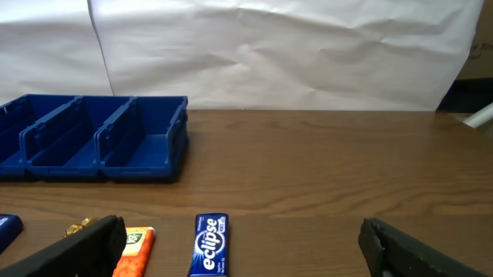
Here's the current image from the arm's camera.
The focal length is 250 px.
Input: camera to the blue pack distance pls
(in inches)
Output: 10.3 inches
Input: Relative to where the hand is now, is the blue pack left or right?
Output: left
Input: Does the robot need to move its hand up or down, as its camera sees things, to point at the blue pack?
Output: down
